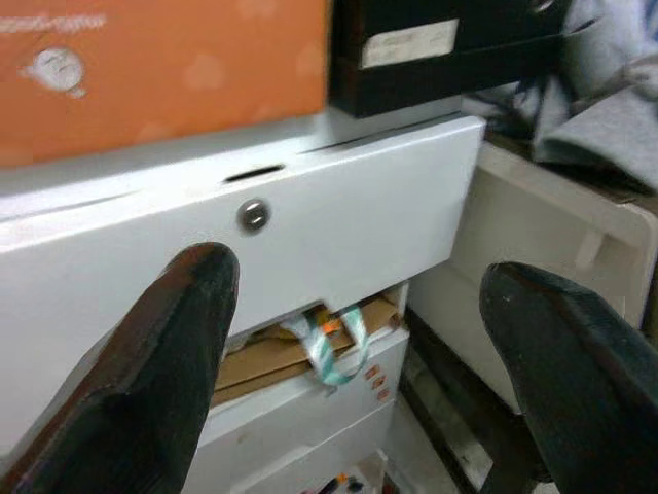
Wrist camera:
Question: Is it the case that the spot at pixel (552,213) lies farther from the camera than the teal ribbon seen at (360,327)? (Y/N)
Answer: N

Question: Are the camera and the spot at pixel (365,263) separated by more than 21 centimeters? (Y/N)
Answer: Y

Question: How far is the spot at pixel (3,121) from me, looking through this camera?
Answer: Maybe 18.1 centimeters.

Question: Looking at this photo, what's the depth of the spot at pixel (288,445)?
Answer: Depth: 52.1 centimeters.

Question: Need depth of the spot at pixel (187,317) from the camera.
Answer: Maybe 6.9 centimeters.

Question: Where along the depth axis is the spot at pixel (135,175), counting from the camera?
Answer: The camera is 23.2 centimeters from the spot at pixel (135,175).

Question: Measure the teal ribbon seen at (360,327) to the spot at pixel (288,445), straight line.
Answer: About 19.8 centimeters apart.

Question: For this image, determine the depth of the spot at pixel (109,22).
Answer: It's about 18.1 centimeters away.

